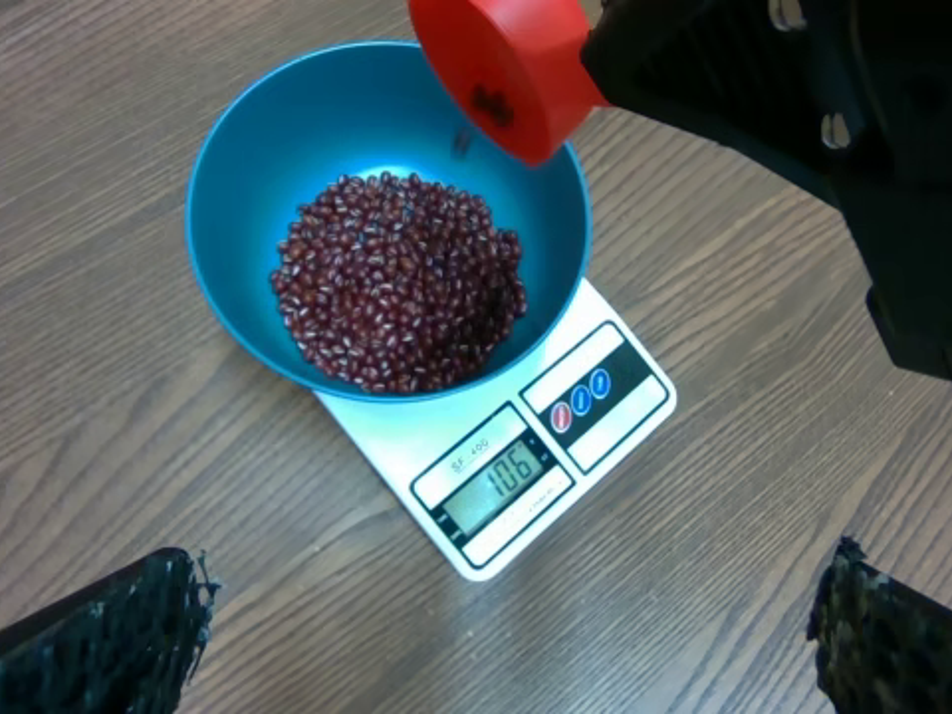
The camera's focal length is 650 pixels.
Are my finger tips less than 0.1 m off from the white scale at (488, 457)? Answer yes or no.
No.
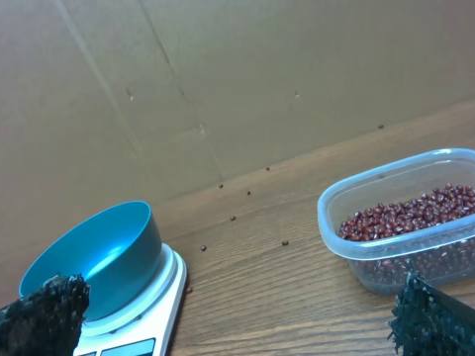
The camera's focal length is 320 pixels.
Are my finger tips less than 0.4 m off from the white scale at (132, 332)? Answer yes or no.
Yes.
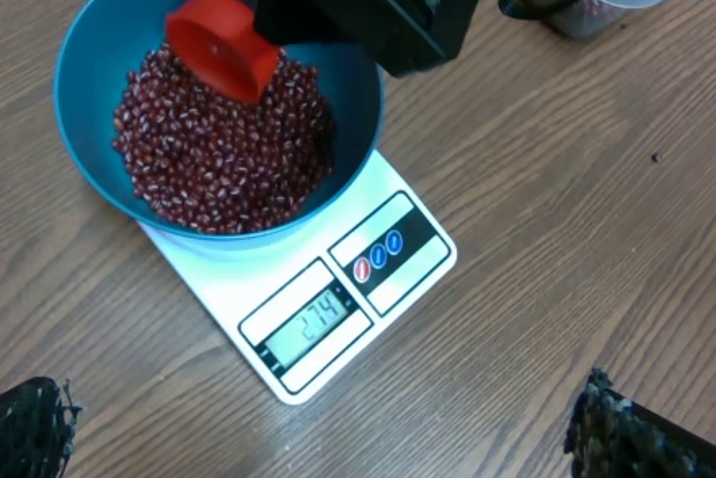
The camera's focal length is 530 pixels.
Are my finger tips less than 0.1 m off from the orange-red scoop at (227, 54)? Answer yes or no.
No.
